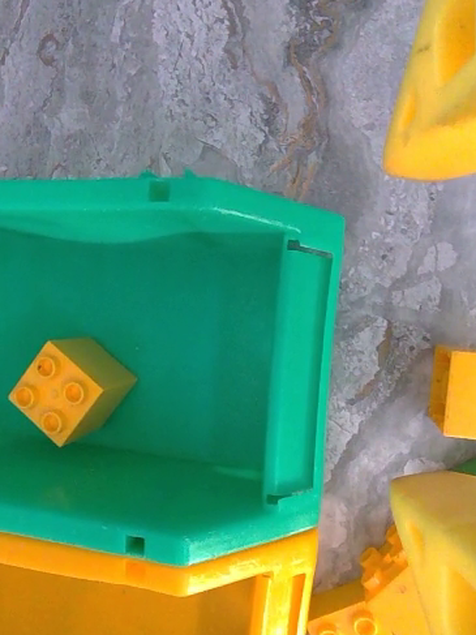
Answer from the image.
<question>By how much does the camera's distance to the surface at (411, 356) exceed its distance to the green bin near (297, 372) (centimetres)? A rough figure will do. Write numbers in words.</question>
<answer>Three centimetres</answer>
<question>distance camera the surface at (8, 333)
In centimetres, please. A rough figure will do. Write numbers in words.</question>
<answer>Twenty-five centimetres</answer>
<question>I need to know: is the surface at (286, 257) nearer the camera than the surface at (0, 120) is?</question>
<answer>Yes</answer>
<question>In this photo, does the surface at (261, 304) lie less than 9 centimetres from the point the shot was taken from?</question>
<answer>No</answer>
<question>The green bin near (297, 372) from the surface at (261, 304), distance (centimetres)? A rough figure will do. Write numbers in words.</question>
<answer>Five centimetres</answer>
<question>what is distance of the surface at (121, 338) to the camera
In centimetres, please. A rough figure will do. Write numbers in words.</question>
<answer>Twenty-four centimetres</answer>
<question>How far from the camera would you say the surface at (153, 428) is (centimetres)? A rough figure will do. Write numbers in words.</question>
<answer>Twenty-four centimetres</answer>
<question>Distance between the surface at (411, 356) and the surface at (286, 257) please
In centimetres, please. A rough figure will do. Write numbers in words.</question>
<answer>Eight centimetres</answer>
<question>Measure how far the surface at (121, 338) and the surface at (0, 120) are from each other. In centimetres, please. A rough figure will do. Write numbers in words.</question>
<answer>Thirteen centimetres</answer>
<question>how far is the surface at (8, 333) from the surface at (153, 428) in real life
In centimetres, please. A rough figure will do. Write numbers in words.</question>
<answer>Nine centimetres</answer>
